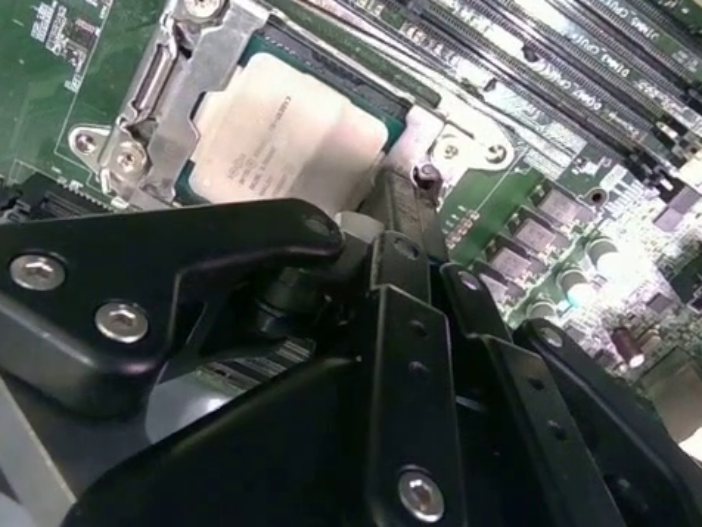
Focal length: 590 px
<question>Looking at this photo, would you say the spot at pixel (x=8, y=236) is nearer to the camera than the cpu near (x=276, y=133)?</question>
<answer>Yep.</answer>
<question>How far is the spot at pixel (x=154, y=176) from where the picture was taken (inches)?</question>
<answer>6.2 inches.</answer>
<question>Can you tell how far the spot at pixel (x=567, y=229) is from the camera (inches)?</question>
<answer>6.6 inches.</answer>
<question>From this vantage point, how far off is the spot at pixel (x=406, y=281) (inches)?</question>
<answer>4.3 inches.</answer>
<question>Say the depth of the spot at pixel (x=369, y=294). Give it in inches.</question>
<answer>4.0 inches.</answer>
